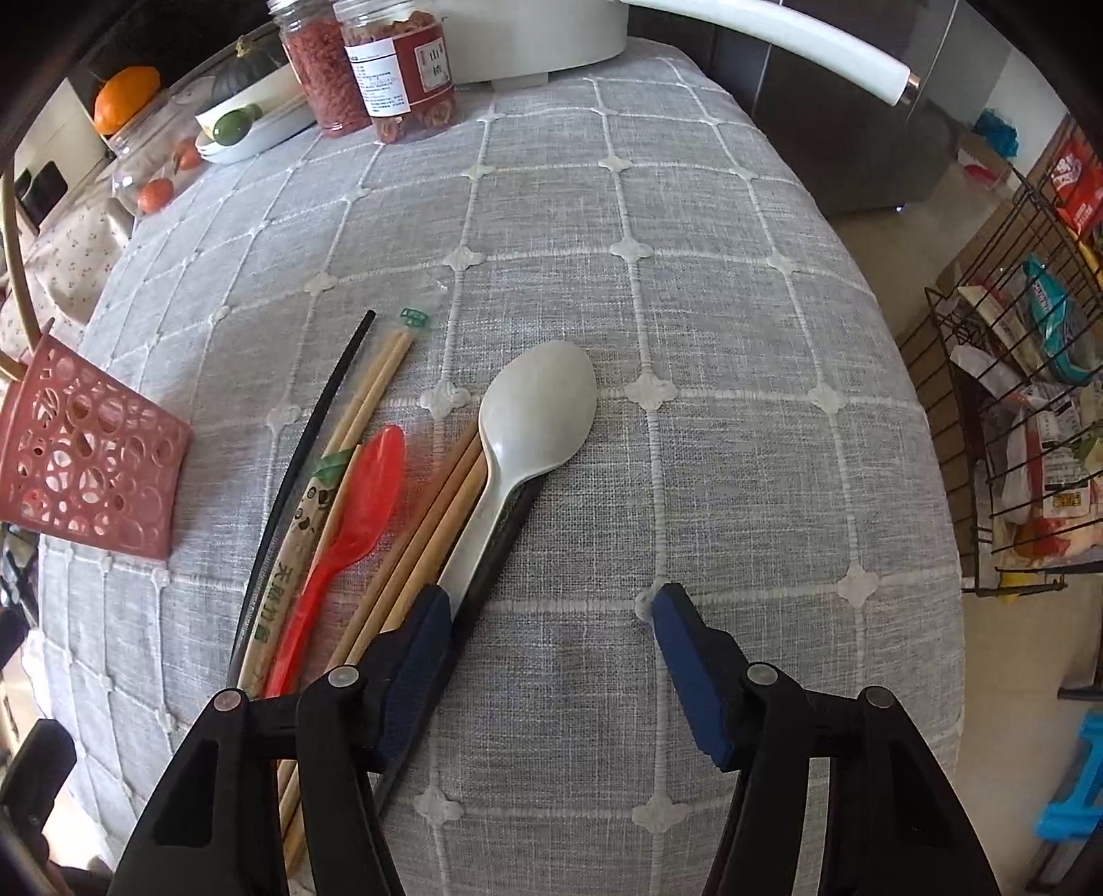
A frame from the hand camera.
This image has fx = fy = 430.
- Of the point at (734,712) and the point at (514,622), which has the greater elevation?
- It's the point at (734,712).
